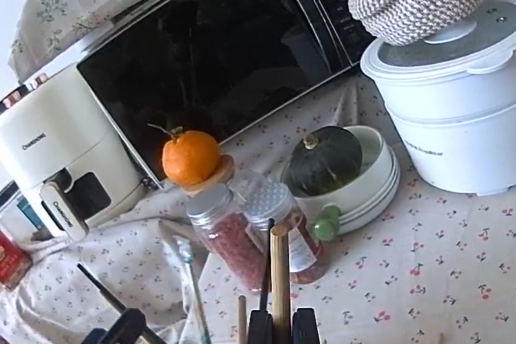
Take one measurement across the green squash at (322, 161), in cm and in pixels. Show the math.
True span ≈ 8.1 cm
Opposite edges: (308, 134), (336, 189)
Apparent span = √((336 - 308)² + (189 - 134)²) = 62 px
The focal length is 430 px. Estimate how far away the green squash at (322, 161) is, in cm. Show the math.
Depth = focal length · true span / apparent span = 430 · 8.1 / 62 = 56.2 cm
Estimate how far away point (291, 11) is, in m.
0.602
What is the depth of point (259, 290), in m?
0.547
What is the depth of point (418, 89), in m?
0.410
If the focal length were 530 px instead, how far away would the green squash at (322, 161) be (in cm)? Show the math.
Depth = focal length · true span / apparent span = 530 · 8.1 / 62 = 69.2 cm
